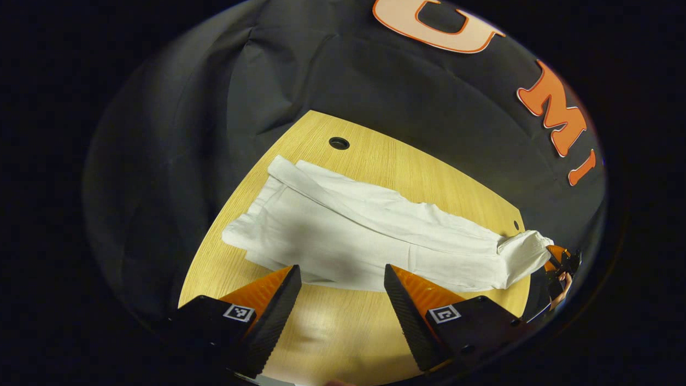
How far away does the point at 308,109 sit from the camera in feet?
0.631

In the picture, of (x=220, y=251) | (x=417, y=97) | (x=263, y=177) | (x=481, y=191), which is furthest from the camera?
(x=481, y=191)

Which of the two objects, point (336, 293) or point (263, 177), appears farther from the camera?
point (263, 177)

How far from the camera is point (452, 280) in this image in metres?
0.097

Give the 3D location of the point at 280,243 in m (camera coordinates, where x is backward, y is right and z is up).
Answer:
(-0.087, -0.034, -0.031)

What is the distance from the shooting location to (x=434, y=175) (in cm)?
18.2

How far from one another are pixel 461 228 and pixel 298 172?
0.154 meters

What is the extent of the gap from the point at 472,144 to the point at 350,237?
8.74 inches

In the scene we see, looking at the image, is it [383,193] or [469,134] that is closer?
[383,193]

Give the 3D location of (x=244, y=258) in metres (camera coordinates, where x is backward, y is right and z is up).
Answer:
(-0.078, -0.053, -0.040)

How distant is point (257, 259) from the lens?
79 mm

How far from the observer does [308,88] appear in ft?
0.521

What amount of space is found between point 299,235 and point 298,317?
53 millimetres

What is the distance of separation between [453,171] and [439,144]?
0.050m

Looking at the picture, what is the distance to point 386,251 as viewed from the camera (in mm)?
102

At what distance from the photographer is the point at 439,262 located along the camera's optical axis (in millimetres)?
105

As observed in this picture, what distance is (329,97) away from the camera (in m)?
0.171
